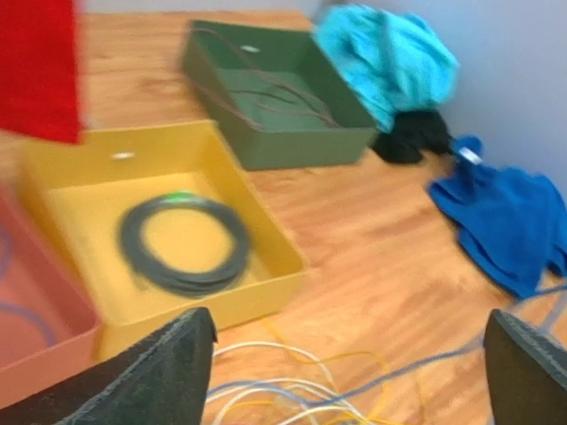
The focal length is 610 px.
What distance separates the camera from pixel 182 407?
0.122 meters

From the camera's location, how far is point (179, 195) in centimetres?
61.7

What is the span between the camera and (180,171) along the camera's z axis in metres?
0.652

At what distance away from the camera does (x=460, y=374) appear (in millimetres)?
586

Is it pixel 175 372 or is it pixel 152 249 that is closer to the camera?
pixel 175 372

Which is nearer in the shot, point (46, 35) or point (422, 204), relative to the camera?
point (46, 35)

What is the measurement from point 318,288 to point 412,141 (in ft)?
1.056

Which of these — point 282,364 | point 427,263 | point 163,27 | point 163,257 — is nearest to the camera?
point 282,364

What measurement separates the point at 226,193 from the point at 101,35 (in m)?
0.304

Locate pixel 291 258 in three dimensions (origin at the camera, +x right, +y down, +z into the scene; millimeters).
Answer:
(9, 42, 554)

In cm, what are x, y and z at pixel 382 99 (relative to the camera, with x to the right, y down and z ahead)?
(13.8, -15.6, 84.1)

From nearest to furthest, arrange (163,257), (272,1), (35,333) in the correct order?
(35,333), (163,257), (272,1)

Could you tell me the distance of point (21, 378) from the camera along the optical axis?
0.407m

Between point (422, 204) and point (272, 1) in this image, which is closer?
point (422, 204)

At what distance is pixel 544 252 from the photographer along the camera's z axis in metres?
0.729

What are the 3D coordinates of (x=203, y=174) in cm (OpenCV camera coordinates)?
(-8.3, -4.0, 65.8)

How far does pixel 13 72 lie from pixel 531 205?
1.978ft

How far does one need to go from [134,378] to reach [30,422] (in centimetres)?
2.0

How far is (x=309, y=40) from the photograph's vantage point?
2.807 feet

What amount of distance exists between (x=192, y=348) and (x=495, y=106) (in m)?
0.831

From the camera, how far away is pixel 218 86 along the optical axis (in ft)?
2.330

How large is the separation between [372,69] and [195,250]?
1.319ft

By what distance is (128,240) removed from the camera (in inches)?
21.99
